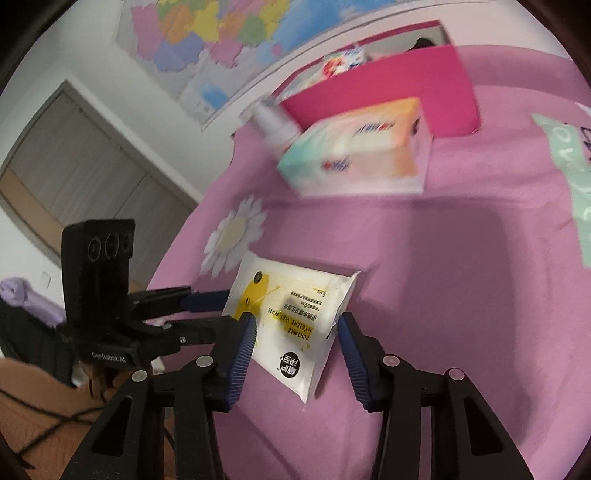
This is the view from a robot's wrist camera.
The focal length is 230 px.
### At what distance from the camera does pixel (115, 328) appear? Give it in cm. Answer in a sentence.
The camera is separated from pixel (115, 328) by 11.3 cm.

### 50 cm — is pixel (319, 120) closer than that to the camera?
Yes.

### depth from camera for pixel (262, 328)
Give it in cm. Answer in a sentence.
The camera is separated from pixel (262, 328) by 15.3 cm.

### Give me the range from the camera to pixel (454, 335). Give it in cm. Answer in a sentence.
The distance from the camera to pixel (454, 335) is 9.3 cm.

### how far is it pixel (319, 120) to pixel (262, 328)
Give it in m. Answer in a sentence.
The distance from pixel (319, 120) to pixel (262, 328) is 0.216 m.

